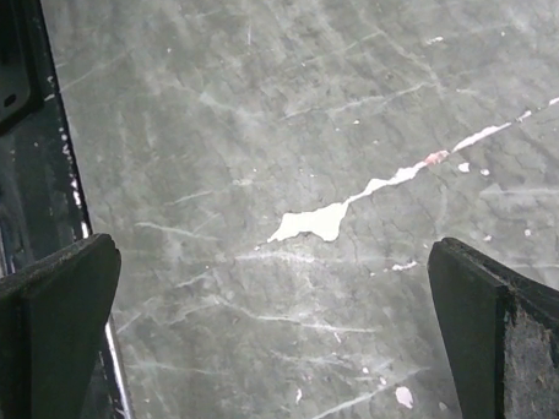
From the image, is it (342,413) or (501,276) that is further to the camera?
(342,413)

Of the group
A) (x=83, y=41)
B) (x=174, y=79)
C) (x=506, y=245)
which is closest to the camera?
(x=506, y=245)

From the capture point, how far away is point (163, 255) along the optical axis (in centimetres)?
27.8

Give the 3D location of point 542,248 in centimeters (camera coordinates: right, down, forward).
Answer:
(10.0, 1.5, 20.1)

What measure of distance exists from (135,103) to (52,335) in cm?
21.0

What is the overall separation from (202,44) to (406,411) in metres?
0.21

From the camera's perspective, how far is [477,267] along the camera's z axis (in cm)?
11.2

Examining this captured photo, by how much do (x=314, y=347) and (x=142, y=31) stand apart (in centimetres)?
20.2

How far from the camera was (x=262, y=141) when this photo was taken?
0.855 ft

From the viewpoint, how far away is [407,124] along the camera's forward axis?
0.754 ft

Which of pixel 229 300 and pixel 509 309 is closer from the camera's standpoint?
pixel 509 309

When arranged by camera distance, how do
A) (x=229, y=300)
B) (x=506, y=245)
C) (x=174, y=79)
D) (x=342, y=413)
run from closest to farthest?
(x=506, y=245), (x=342, y=413), (x=229, y=300), (x=174, y=79)

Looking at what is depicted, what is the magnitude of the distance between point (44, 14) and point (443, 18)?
25.9cm

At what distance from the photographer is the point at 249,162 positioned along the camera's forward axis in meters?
0.26

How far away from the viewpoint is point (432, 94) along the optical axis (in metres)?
0.23

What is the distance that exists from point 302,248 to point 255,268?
0.03m

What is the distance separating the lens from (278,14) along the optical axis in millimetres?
267

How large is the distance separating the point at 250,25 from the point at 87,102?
0.373 ft

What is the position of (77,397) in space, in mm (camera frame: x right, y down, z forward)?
(-47, 44, 126)

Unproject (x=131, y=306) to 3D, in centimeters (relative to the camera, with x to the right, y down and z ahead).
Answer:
(-7.7, 5.1, 28.3)

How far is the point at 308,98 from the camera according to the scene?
253 mm

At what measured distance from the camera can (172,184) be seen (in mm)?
282

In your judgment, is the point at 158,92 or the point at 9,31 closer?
the point at 158,92
